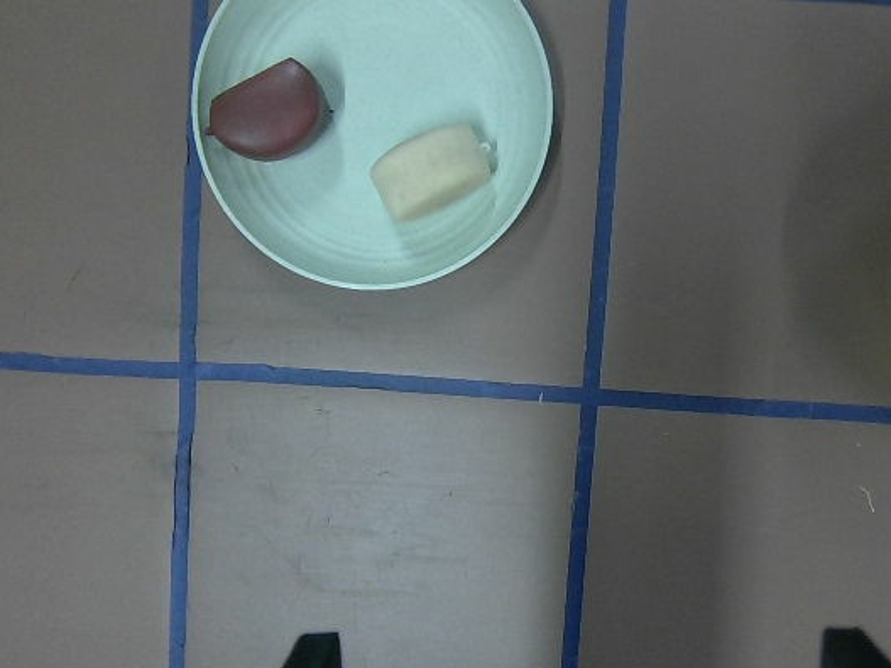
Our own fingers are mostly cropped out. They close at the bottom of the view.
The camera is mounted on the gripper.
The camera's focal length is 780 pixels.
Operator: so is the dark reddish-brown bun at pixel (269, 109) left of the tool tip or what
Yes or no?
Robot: yes
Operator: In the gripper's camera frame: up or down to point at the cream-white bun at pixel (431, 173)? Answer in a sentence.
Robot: In my own camera frame, to point at the cream-white bun at pixel (431, 173) I have to go up.
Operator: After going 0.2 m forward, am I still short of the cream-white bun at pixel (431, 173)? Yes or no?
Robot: yes
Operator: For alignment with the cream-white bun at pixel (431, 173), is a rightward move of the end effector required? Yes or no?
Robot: no
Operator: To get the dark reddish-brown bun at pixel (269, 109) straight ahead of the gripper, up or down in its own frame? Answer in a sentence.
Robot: For pointing at the dark reddish-brown bun at pixel (269, 109), the required vertical shift in the gripper's frame is up.
